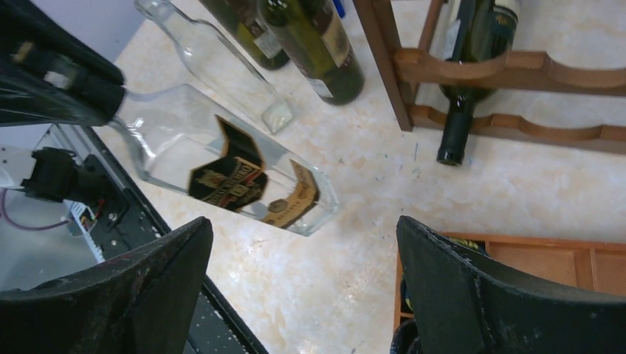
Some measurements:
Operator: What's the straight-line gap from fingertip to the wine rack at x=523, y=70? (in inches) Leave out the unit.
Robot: 8.9
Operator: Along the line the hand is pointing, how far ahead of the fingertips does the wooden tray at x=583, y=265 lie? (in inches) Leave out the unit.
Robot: 1.9
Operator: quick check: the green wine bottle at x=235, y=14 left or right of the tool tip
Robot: left
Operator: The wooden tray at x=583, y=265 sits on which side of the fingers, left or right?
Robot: right
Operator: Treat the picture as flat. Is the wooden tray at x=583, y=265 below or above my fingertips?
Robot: below
